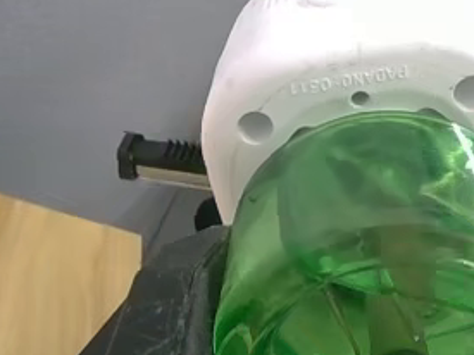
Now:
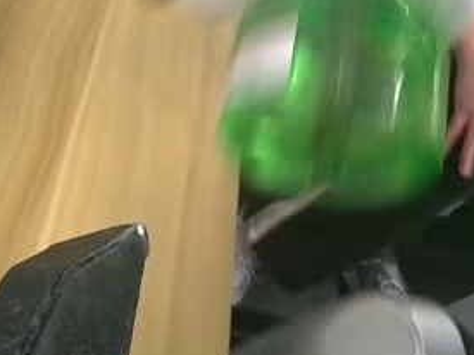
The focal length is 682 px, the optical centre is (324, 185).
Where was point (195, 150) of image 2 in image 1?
out of view
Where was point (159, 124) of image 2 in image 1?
out of view
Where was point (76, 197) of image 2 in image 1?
out of view
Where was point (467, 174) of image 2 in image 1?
out of view
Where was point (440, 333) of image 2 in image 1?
out of view
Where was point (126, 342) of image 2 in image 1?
on the gripper
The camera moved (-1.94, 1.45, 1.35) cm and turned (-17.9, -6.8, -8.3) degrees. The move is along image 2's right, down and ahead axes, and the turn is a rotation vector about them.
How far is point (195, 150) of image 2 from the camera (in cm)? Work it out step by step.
Match in image 1: out of view, so can't triangulate
Estimated depth: about 42.0 cm
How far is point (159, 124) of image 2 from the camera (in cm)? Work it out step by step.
Match in image 1: out of view, so can't triangulate
Estimated depth: about 41.5 cm
